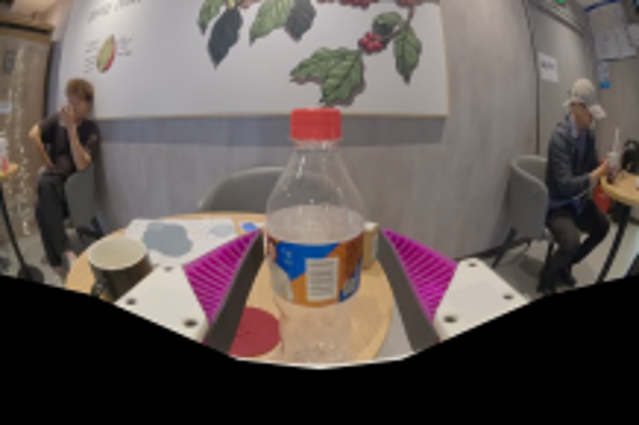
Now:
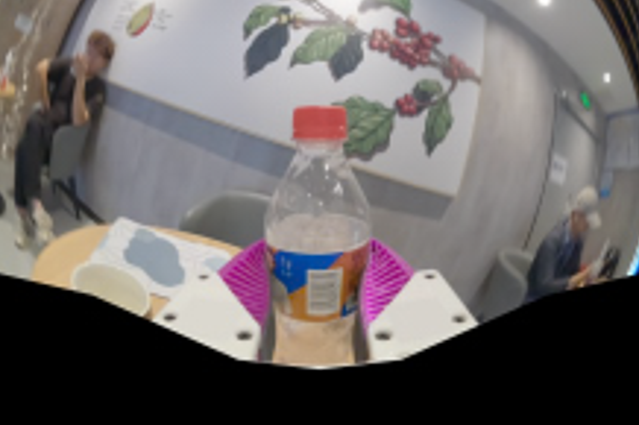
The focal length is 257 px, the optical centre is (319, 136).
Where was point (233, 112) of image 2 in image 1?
[214, 102]
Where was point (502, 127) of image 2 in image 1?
[475, 38]
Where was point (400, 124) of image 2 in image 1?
[369, 62]
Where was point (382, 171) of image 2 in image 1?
[367, 110]
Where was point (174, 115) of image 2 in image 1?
[164, 125]
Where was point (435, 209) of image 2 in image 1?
[431, 133]
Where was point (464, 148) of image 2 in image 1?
[441, 67]
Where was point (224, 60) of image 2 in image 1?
[191, 59]
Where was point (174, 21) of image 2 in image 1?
[136, 43]
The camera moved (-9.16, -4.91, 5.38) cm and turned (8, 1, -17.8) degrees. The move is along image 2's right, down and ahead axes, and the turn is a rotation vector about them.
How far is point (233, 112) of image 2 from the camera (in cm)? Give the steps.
Same point in image 1: (214, 102)
Lens distortion: too large to triangulate
Estimated depth ≈ 122.2 cm
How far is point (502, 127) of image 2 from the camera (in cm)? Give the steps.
Same point in image 1: (475, 38)
Lens distortion: too large to triangulate
Estimated depth ≈ 130.9 cm
